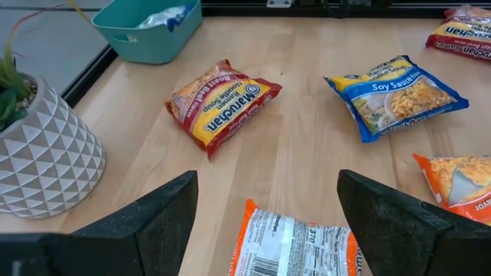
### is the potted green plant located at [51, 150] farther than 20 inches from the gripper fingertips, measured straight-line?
no

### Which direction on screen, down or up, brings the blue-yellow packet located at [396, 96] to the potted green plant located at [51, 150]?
down

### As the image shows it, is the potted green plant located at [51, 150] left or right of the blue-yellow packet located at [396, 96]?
left

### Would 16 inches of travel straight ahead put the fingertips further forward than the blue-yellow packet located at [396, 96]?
yes

